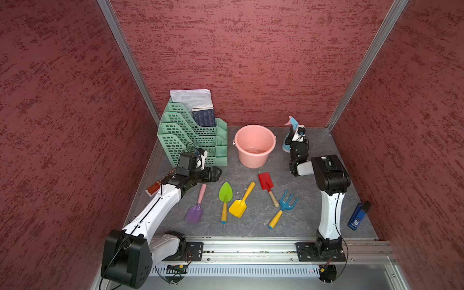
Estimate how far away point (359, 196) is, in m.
0.964
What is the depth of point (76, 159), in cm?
60.5
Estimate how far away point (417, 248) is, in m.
0.656
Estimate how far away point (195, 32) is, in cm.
79.8
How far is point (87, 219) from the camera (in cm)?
65.5
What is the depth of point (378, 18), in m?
0.764
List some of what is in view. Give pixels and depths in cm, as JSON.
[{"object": "yellow toy scoop", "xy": [237, 208], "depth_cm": 86.9}, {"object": "red toy spade wooden handle", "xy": [267, 183], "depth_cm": 96.2}, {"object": "green toy trowel", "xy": [225, 191], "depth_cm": 92.7}, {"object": "purple toy shovel pink handle", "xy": [193, 214], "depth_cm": 85.0}, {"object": "blue toy rake yellow handle", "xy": [284, 206], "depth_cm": 88.6}, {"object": "white paper sheets", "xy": [198, 99], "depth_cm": 103.0}]
